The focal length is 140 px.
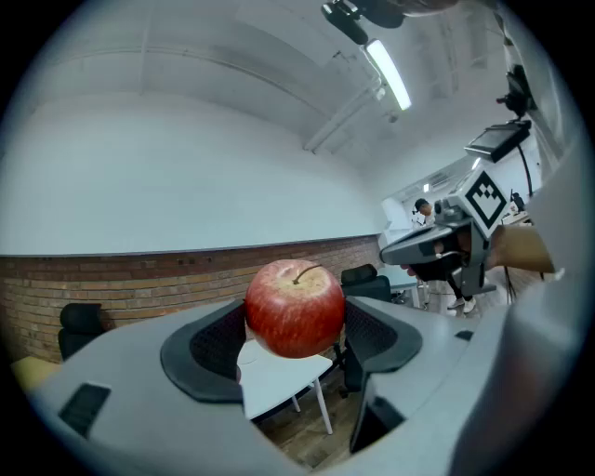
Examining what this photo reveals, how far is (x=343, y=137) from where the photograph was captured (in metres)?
2.23

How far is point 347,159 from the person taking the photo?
9.153 ft

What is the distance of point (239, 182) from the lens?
1.02 metres

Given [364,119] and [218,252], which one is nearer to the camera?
[218,252]

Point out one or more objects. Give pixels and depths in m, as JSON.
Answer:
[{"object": "apple", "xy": [295, 309], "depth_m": 0.072}]

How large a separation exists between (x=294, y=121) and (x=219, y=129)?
1183 mm

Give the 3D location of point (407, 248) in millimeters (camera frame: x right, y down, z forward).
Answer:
(141, 17, 150)

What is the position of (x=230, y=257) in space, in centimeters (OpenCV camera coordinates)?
(-47.7, 16.4, 94.7)

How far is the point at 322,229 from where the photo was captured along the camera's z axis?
1.47m

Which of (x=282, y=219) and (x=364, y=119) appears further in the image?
(x=364, y=119)

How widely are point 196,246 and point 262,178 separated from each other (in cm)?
79.3

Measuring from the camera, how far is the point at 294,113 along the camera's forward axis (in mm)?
1607

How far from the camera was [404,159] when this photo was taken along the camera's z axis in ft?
7.72

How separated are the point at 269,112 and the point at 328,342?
2244mm

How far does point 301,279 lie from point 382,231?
10.537ft

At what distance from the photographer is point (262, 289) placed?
0.264 ft

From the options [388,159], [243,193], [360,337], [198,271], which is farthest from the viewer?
[388,159]

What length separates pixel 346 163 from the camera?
9.018 ft
